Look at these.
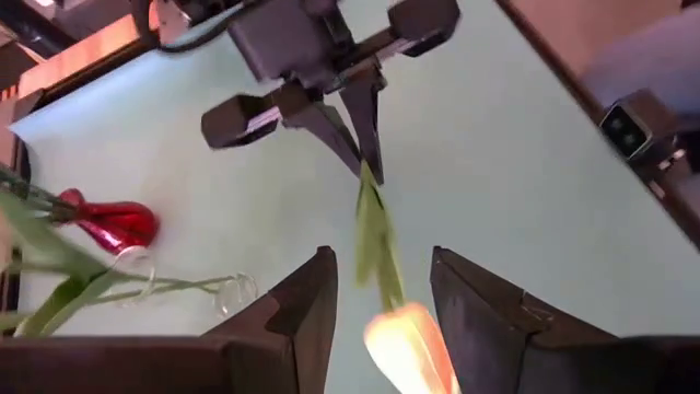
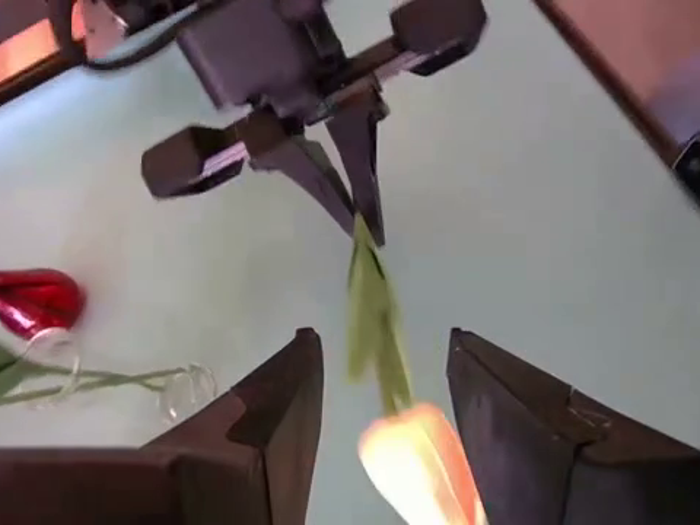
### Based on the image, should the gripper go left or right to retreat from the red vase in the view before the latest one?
right

